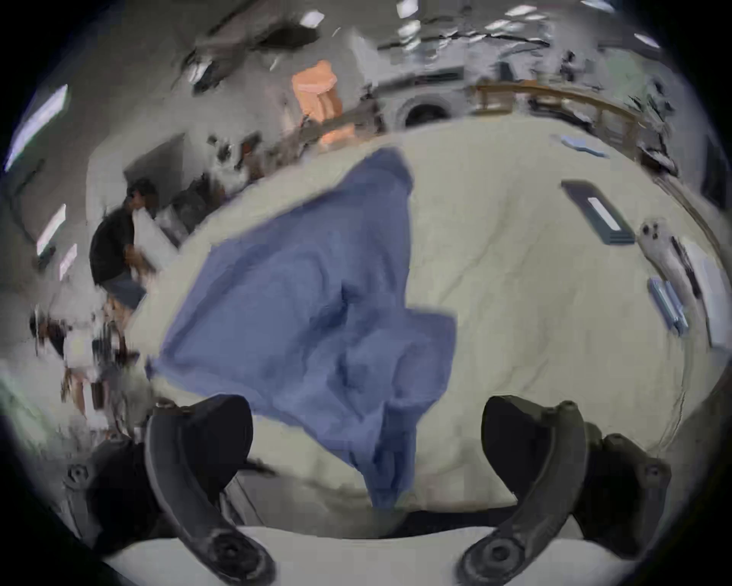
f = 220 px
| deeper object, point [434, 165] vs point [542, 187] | point [434, 165] |
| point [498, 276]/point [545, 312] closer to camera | point [545, 312] |
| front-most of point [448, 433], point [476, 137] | point [448, 433] |
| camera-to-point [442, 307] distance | 23.9 centimeters |
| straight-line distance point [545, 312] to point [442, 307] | 11.9 centimeters |
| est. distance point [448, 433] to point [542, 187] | 43.5 centimeters |
